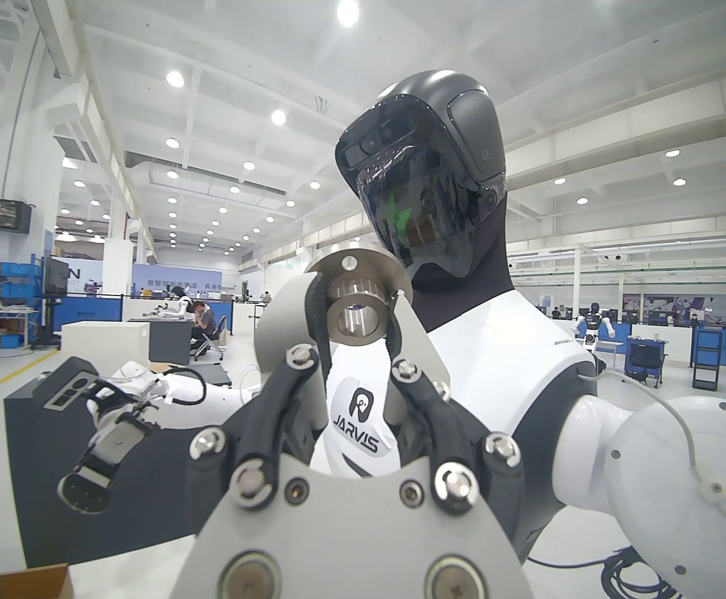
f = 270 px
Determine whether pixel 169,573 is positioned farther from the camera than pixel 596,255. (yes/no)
No
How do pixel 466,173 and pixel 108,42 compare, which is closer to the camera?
pixel 466,173
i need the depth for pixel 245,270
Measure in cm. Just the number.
793
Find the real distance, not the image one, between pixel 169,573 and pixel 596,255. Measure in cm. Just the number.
927
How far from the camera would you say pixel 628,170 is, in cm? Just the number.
478
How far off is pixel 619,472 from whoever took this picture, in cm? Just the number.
17
